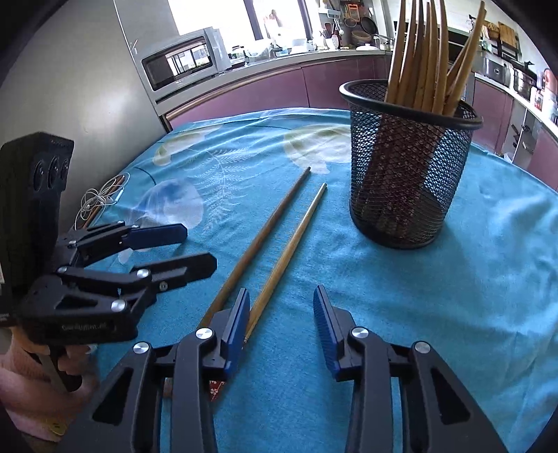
Between the holder seen at x=408, y=167 and point x=258, y=101, which is nearer the lens?
holder seen at x=408, y=167
How far does the table seen at x=453, y=296 lie from the point of view of this shot? Give it in mm. Leave out the unit.
103
Next, the distance between the table seen at x=453, y=296 and the holder seen at x=408, y=167. Give it in mm. Leave out the unit.
89
